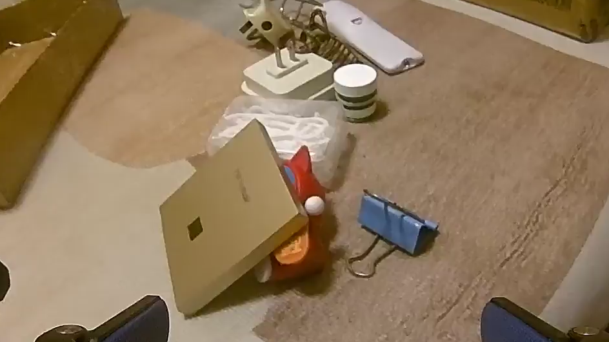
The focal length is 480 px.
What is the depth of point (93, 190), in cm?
33.4
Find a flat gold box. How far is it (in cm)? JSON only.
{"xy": [229, 216], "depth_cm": 25.7}
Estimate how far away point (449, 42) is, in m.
0.419
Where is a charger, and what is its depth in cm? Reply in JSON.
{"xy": [287, 78], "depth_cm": 35.5}
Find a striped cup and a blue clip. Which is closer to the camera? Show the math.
Striped cup: at (355, 93), depth ≈ 33.6 cm
Blue clip: at (397, 223), depth ≈ 26.1 cm
Depths: 26.1 < 33.6
Closer: blue clip
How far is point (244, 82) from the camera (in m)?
0.378
